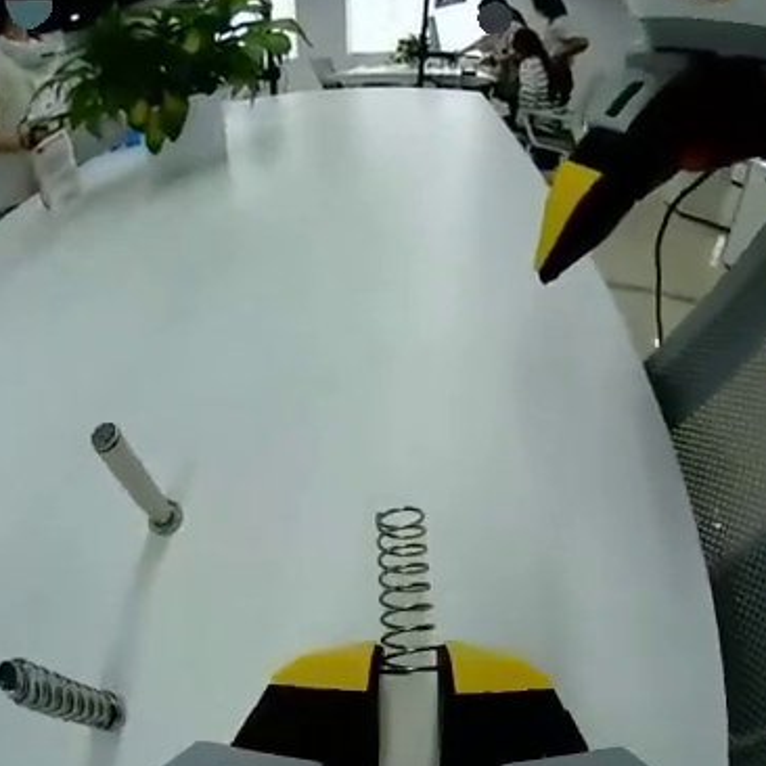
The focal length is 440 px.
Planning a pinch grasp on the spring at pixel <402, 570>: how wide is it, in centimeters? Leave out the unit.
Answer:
1.9
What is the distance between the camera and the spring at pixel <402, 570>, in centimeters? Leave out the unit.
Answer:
16.3
